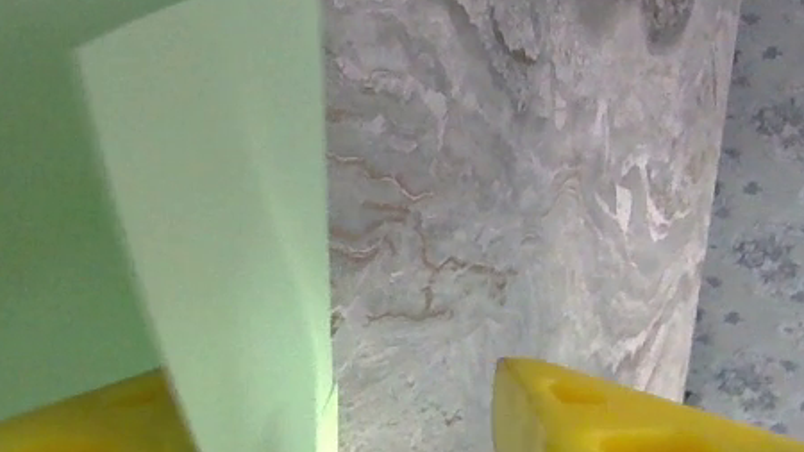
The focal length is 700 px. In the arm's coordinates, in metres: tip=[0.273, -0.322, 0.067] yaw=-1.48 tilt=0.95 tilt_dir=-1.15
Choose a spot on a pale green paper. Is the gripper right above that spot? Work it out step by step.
Pale green paper: pixel (227, 358)
Where the gripper would land: (161, 320)
Offset right in the image ≈ -0.008 m (measured in the arm's xy plane; from this camera angle, the point appears right of the landing spot)
Offset up in the image ≈ 0.005 m (measured in the arm's xy plane; from this camera angle, the point appears below the landing spot)
Image right, in the arm's axes = (cos(yaw), sin(yaw)) = (cos(-1.48), sin(-1.48)) = (0.091, -0.996)
Image up, in the arm's axes = (-sin(yaw), cos(yaw)) = (0.996, 0.091)
Move = offset right × image right + offset up × image up = -0.008 × (0.091, -0.996) + 0.005 × (0.996, 0.091) = (0.004, 0.008) m
Target = tip + move = (0.273, -0.322) + (0.004, 0.008) = (0.277, -0.314) m
Distance to move = √(0.004² + 0.008²) = 0.009 m
Lined up (within 0.02 m)? 0.009 < 0.02, so yes
